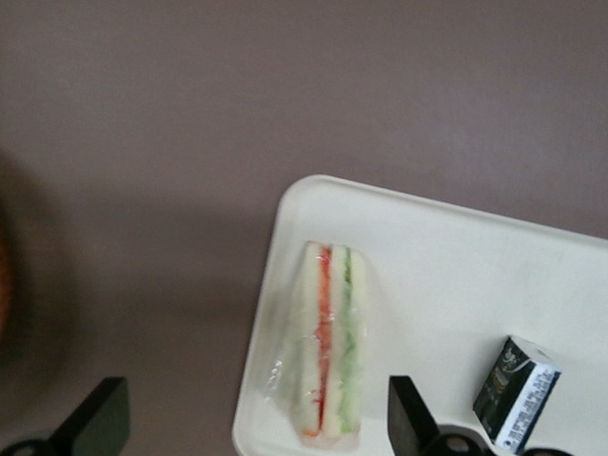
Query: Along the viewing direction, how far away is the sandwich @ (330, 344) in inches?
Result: 14.2
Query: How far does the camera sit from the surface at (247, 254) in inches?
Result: 14.7
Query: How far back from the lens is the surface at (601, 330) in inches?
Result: 13.5
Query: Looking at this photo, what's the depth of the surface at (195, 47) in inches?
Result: 14.1
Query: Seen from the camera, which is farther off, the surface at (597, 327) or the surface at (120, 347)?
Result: surface at (120, 347)
